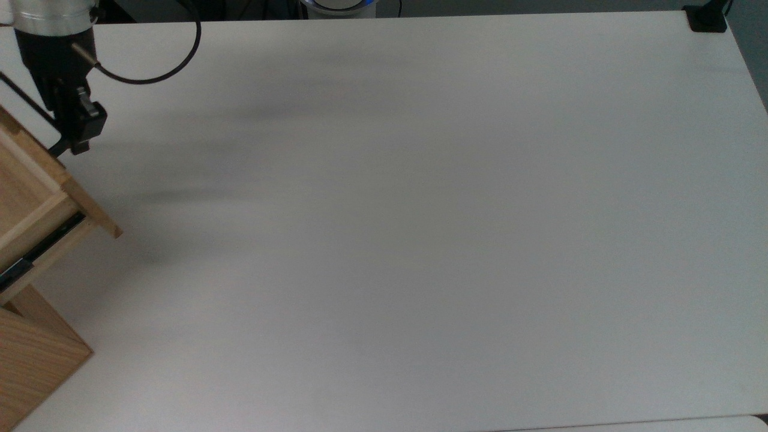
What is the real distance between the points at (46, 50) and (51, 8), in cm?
5.4
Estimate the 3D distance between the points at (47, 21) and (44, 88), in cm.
11.8
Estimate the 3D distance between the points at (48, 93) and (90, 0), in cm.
14.2
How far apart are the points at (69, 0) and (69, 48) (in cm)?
6.0
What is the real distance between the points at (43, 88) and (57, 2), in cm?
14.7
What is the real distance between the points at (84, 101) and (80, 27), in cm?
8.8
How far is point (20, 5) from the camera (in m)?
0.513
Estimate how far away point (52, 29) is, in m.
0.534
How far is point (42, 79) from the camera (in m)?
0.610
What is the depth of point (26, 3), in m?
0.511
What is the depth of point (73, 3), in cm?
53.0
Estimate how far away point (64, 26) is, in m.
0.538
